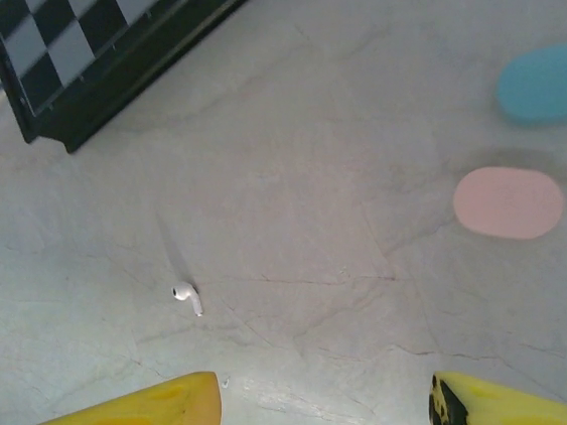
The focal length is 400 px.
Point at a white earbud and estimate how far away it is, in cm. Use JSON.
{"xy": [184, 291], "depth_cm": 32.2}
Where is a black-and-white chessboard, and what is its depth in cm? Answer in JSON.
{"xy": [52, 39], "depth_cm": 33.3}
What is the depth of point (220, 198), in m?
0.322
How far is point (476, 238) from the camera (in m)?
0.257
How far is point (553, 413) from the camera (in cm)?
6.9
